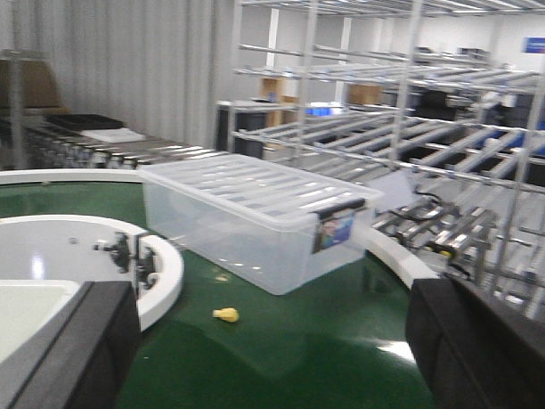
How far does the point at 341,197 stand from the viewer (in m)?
1.05

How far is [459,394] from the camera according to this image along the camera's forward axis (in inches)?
3.77

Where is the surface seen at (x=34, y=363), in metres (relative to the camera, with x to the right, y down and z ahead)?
(-0.046, 0.031, 0.087)

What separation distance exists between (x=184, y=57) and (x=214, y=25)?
30.0 centimetres

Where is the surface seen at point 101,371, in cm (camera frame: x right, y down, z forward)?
(-3.7, 3.6, 9.6)

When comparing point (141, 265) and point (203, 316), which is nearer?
point (203, 316)

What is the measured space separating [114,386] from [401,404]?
633 millimetres

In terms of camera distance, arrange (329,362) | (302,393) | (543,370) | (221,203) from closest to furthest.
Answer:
(543,370), (302,393), (329,362), (221,203)

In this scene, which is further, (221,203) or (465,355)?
(221,203)

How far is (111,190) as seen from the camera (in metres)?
1.60

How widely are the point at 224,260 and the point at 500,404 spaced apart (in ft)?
3.15

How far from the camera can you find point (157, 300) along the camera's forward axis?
0.81 meters

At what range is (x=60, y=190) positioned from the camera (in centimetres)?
157.0

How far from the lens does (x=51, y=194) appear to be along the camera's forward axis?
4.950 feet

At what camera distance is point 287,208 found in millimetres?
958

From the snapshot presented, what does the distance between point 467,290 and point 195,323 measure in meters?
0.75

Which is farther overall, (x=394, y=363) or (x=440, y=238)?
(x=440, y=238)

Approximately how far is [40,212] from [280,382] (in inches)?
39.65

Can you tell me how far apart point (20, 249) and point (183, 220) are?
0.44m

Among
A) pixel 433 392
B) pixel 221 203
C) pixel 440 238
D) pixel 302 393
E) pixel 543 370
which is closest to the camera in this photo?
pixel 543 370

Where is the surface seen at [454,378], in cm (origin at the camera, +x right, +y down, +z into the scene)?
(4.0, 3.8, 9.8)

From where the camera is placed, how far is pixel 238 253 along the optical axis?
3.227 feet

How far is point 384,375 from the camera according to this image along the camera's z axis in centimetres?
70.4
